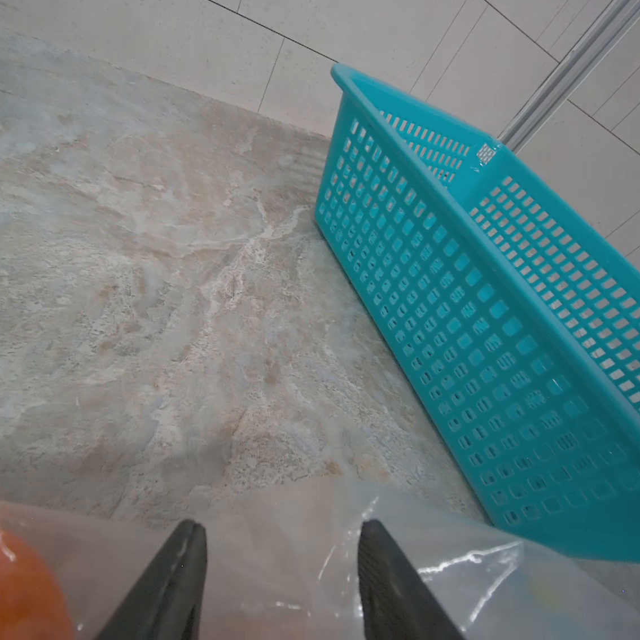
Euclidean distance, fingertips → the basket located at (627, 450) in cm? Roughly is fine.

14

